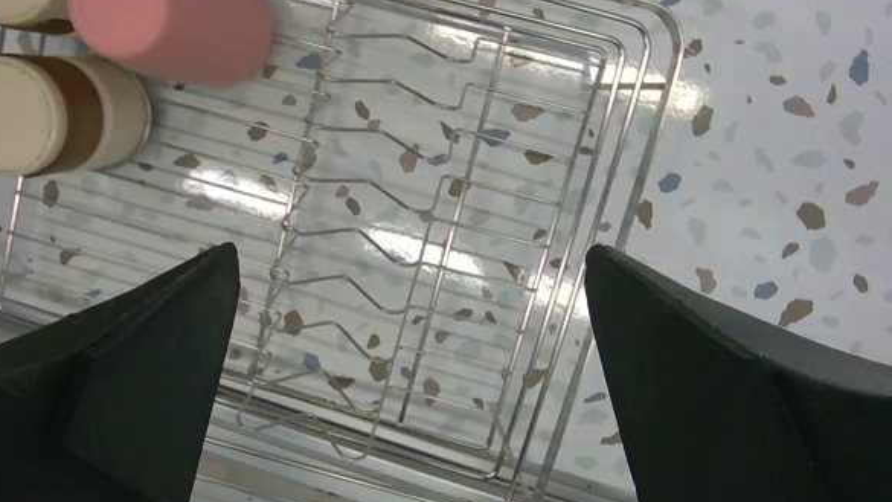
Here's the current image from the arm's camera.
To shove the pink cup toward the middle of the image, which side of it do you press on, left or right?
Answer:
left
If someone blew on the pink cup from the side facing away from the middle of the photo, which way would it drift in the image, left or right?
Answer:
right
